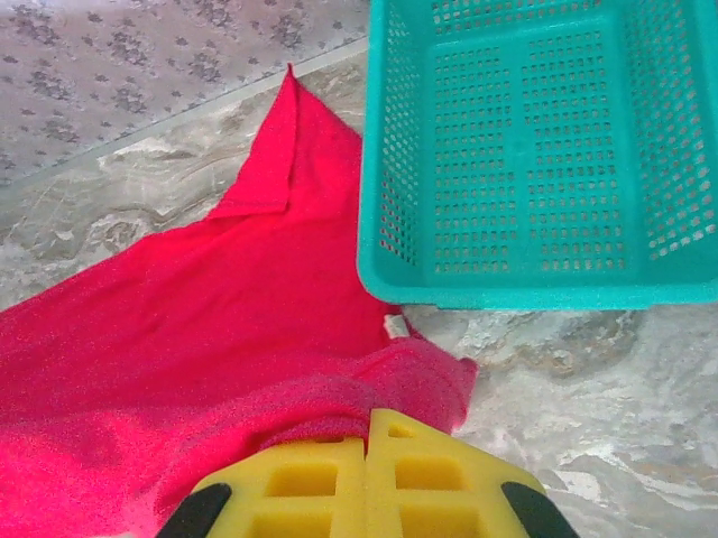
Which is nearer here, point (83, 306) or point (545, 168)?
point (545, 168)

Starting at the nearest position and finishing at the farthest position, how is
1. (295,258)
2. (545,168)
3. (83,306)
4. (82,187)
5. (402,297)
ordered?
(402,297) < (545,168) < (295,258) < (83,306) < (82,187)

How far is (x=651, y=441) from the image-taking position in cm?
34.7

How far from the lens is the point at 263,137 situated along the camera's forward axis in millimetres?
522

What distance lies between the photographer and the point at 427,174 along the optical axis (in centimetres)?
45.5

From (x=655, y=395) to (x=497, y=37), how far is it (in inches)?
15.11

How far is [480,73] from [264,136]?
10.05 inches

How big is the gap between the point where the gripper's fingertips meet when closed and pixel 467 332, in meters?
0.33

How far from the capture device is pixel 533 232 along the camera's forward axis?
0.42 m

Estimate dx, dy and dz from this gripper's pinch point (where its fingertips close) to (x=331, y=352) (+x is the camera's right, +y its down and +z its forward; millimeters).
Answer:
(-30, 46, 339)

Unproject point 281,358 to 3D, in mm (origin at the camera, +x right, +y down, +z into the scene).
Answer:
(-81, 90, 444)

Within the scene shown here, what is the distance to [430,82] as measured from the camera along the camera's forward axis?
480 millimetres

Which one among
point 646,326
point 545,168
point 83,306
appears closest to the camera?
point 646,326

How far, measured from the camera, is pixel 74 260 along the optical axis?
575 millimetres

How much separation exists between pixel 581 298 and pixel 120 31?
1.753 feet

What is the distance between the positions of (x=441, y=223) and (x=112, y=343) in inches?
15.59

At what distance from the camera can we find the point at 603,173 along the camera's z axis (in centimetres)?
40.8

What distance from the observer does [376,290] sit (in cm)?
33.5

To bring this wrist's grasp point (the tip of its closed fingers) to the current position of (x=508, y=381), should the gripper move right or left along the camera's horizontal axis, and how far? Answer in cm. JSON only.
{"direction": "right", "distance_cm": 13.1}

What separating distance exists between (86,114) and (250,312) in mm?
369

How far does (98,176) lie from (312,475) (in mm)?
658

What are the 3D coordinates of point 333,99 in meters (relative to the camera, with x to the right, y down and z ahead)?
(-0.032, -0.204, 0.521)

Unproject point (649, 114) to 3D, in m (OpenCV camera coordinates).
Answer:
(0.254, -0.136, 0.381)

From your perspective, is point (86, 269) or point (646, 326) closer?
point (646, 326)

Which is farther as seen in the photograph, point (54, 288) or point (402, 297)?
point (54, 288)

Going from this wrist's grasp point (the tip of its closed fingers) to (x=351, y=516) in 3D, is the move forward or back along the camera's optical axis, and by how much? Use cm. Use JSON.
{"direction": "back", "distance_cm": 3.7}

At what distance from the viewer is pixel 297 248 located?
1.562ft
